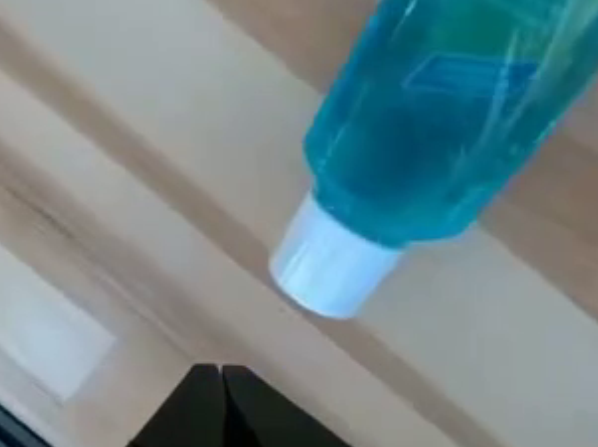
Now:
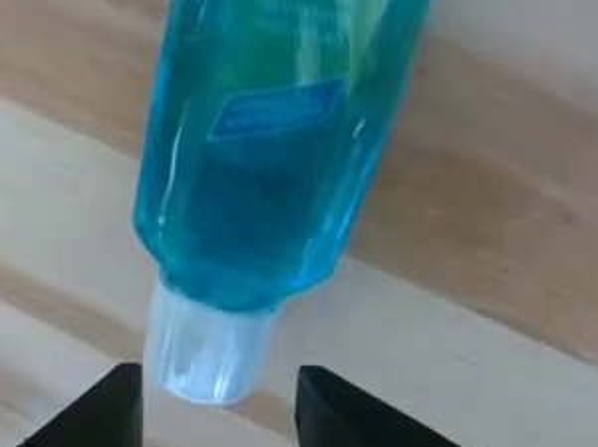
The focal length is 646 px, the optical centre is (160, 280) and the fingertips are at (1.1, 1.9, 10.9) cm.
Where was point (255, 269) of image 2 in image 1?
[398, 211]
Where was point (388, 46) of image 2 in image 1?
[589, 47]
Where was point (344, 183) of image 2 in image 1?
[504, 157]
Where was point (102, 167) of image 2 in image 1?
[281, 88]
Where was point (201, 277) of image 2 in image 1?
[351, 205]
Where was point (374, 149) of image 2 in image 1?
[541, 134]
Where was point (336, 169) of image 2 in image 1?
[503, 143]
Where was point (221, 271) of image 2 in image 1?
[367, 205]
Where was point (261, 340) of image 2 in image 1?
[382, 274]
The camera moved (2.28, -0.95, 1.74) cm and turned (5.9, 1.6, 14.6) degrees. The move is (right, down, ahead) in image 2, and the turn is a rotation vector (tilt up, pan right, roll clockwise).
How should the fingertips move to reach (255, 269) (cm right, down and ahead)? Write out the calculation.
In image 1: (398, 211)
Lens distortion: small
Corrected for the turn = (398, 211) rotated by (-5.9, -1.6, -14.6) degrees = (359, 223)
Parallax in x = 359 - 255 = 104 px
Pixels from centre = 359 - 160 = 199 px
Depth = (focal length * move right - pixels from centre * move ahead) / parallax = (646 * 2.28 - 199 * 1.74) / 104 = (1472.88 - 346.26) / 104 = 1126.62 / 104 = 10.8 cm
Right of the camera = (x - centre x) * depth / focal length = (255 - 160) * 10.8 / 646 = 1.6 cm
Down from the camera = (y - centre y) * depth / focal length = (269 - 280) * 10.8 / 646 = -0.2 cm
From the fingertips = (right, down, depth) - fingertips = (1.6, -0.2, 10.8) - (1.1, 1.9, 10.9) = (0.5, -2.1, -0.1) cm
Would the fingertips close on that exact spot? no
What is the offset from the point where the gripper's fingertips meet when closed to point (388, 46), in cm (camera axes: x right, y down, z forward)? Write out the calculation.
In image 1: (589, 47)
Lens distortion: small
Corrected for the turn = (589, 47) rotated by (-5.9, -1.6, -14.6) degrees = (488, 31)
Parallax in x = 488 - 388 = 100 px
Pixels from centre = 488 - 160 = 328 px
Depth = (focal length * move right - pixels from centre * move ahead) / parallax = (646 * 2.28 - 328 * 1.74) / 100 = (1472.88 - 570.72) / 100 = 902.16 / 100 = 9.0 cm
Right of the camera = (x - centre x) * depth / focal length = (388 - 160) * 9.0 / 646 = 3.2 cm
Down from the camera = (y - centre y) * depth / focal length = (46 - 280) * 9.0 / 646 = -3.3 cm
From the fingertips = (right, down, depth) - fingertips = (3.2, -3.3, 9.0) - (1.1, 1.9, 10.9) = (2.1, -5.2, -1.9) cm
Would the fingertips close on that exact spot? no
